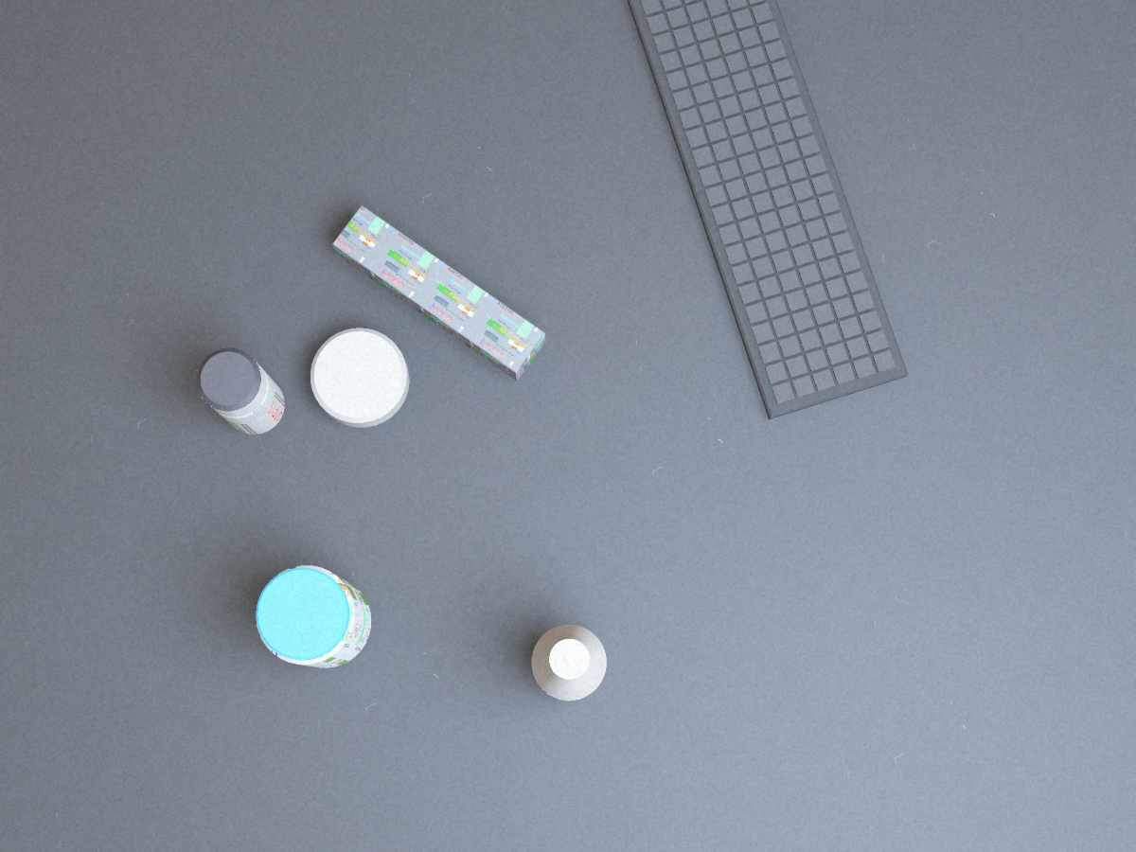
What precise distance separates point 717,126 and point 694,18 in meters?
0.105

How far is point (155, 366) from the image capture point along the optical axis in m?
1.590

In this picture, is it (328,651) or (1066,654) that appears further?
(1066,654)

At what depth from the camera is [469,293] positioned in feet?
5.111

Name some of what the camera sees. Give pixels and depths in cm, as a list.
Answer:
- jar [312,617]: 140.4 cm
- can [360,378]: 155.4 cm

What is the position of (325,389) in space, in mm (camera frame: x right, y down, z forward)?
(-213, -32, 1552)

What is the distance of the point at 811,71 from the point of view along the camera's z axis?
5.367 ft

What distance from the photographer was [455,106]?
1629mm

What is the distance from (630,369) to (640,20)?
12.79 inches

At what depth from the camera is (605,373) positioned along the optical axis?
1591 mm

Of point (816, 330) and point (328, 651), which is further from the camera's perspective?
point (816, 330)

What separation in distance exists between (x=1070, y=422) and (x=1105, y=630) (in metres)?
0.187

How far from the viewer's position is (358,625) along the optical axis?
1456 mm

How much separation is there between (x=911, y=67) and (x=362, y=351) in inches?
22.46

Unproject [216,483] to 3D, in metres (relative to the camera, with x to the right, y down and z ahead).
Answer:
(-0.313, 0.051, 1.574)

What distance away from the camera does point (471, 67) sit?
163.5 centimetres

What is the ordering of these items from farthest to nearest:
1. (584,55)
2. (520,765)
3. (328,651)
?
(584,55) > (520,765) > (328,651)

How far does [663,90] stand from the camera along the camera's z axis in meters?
1.618
